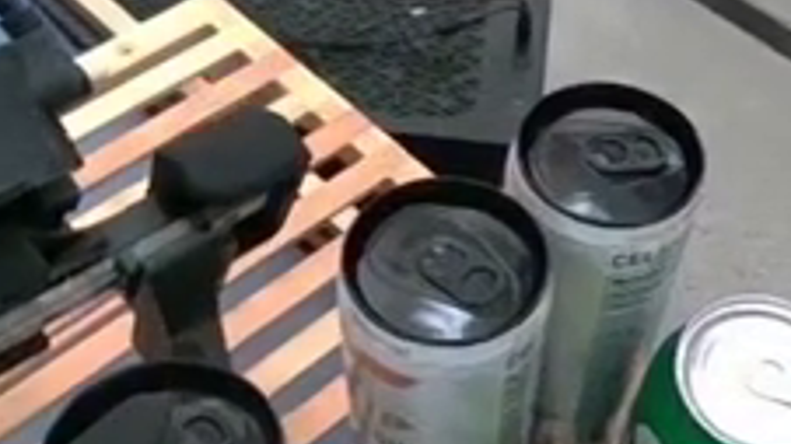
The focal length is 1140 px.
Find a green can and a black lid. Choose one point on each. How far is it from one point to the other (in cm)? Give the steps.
Green can: pixel (747, 407), depth ≈ 32.3 cm
Black lid: pixel (607, 141), depth ≈ 32.9 cm
Difference in the image plane ≈ 8.6 cm
Depth difference = 32.9 − 32.3 = 0.6 cm
Straight-line distance = √(difference in the image plane² + depth difference²) = √(8.6² + 0.6²) = 8.6 cm
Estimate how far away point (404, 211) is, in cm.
30.7
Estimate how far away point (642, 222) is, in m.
0.313
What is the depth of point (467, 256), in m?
0.300
